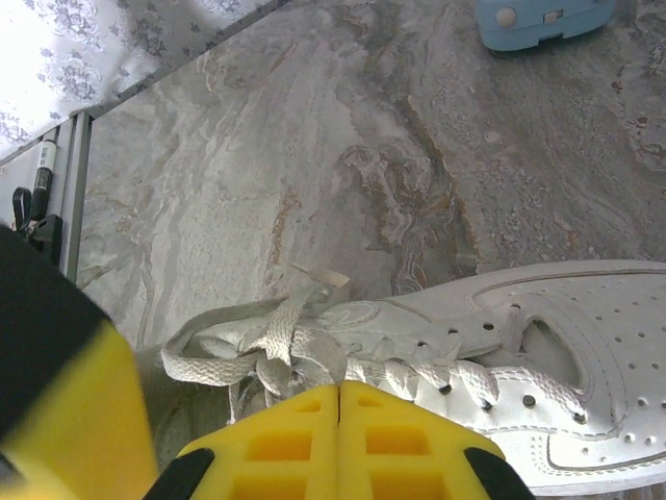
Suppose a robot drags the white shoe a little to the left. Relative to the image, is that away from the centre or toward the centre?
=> Toward the centre.
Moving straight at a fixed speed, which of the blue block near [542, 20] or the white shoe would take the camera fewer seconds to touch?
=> The white shoe.
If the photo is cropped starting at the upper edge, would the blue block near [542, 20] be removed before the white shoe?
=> Yes.
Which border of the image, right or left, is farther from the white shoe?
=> Left.
